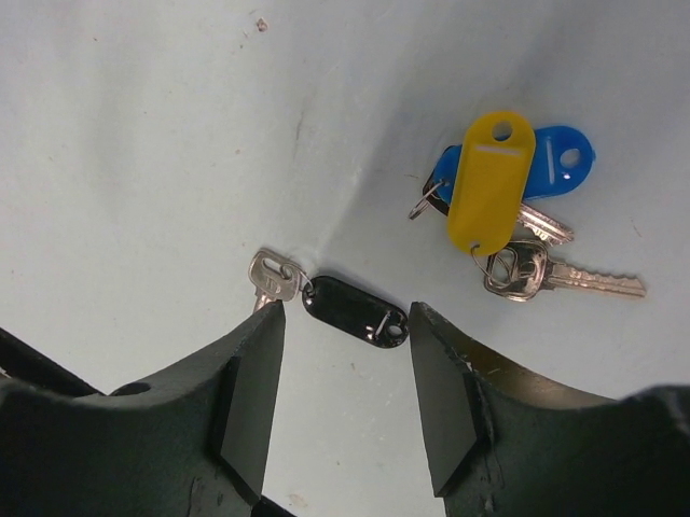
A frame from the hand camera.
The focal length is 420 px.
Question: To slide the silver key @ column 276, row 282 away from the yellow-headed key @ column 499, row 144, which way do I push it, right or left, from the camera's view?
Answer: Left

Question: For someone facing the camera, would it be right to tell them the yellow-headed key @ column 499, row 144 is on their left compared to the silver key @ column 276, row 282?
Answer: Yes

